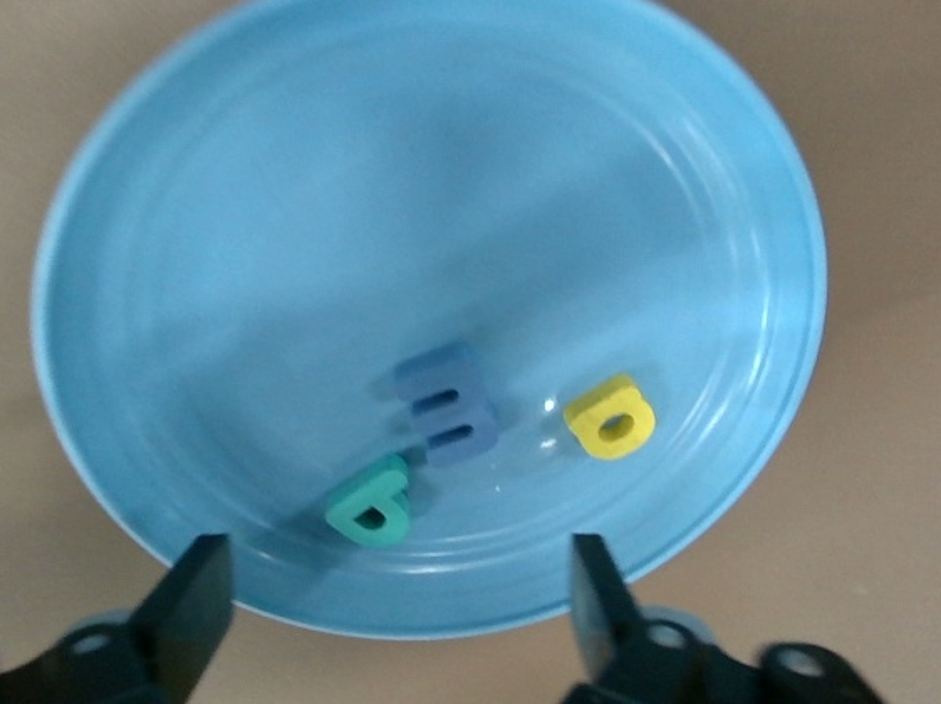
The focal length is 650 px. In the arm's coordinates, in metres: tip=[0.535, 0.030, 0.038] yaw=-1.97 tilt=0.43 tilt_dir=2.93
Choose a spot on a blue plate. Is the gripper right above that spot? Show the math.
Blue plate: pixel (401, 158)
Where the gripper would land: (397, 451)
Gap right in the picture ≈ 0.006 m
Gap up in the picture ≈ 0.089 m
Picture right, in the arm's axes = (cos(yaw), sin(yaw)) = (cos(-1.97), sin(-1.97)) = (-0.389, -0.921)
Picture up, in the arm's axes = (-sin(yaw), cos(yaw)) = (0.921, -0.389)
Move = gap right · picture right + gap up · picture up = 0.006 · (-0.389, -0.921) + 0.089 · (0.921, -0.389) = (0.080, -0.040) m
Goal = tip + move = (0.535, 0.030) + (0.080, -0.040) = (0.615, -0.010) m
Length of the move = √(0.080² + (-0.040)²) = 0.089 m
Lined up (within 0.02 m)? 0.089 ≥ 0.02, so no
